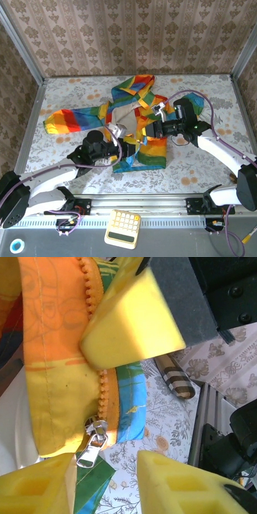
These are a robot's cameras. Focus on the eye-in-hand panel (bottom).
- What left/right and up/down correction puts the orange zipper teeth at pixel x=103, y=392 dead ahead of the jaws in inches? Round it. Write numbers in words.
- left zero inches / up one inch
